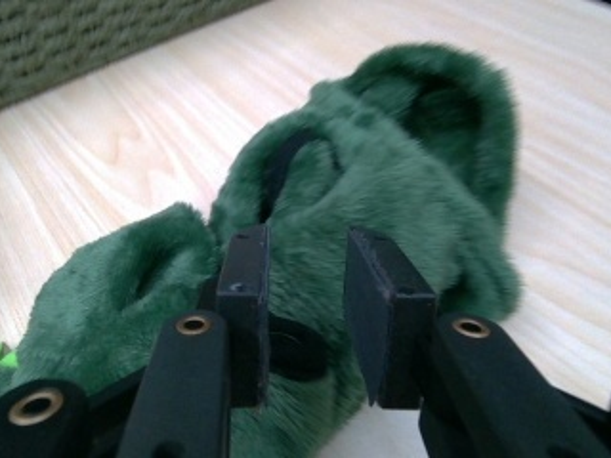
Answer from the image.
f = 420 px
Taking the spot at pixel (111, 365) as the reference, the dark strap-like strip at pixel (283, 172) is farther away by 2.7in.
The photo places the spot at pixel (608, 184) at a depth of 9.1in.
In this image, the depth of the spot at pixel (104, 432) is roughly 2.4in.
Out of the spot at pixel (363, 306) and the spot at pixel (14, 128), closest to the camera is the spot at pixel (363, 306).
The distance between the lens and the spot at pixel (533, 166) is 9.3in.
